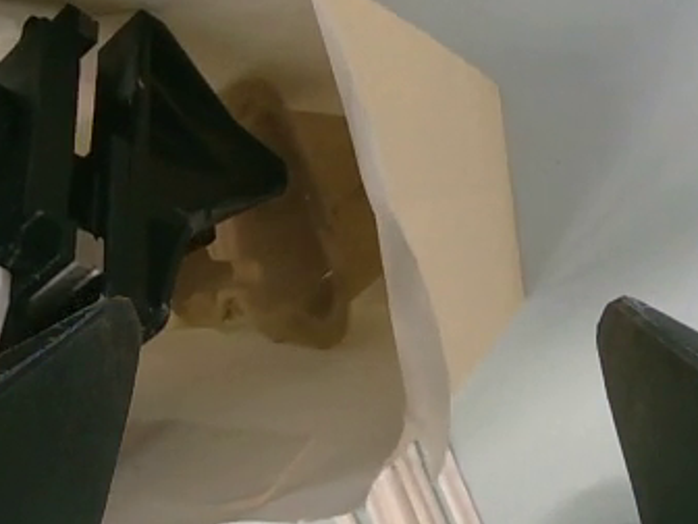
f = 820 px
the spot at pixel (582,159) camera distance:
0.39 m
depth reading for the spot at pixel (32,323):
0.19 m
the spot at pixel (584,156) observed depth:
0.39 m
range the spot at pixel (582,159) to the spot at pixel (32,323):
0.29 m
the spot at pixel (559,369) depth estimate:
0.41 m
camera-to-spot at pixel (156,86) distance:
0.24 m
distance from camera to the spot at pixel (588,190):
0.40 m
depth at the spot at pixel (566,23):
0.39 m
